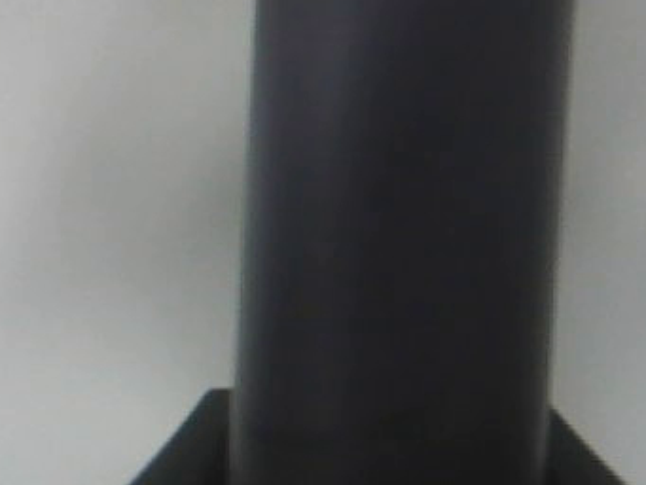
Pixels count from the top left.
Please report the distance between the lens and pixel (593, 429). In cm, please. Around 22.3cm
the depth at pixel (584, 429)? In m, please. Around 0.222m
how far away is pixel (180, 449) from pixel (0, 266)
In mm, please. Around 105mm
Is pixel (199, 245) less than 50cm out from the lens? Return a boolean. True
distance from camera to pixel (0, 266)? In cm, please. Around 19.1cm
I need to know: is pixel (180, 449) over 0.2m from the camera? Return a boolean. False
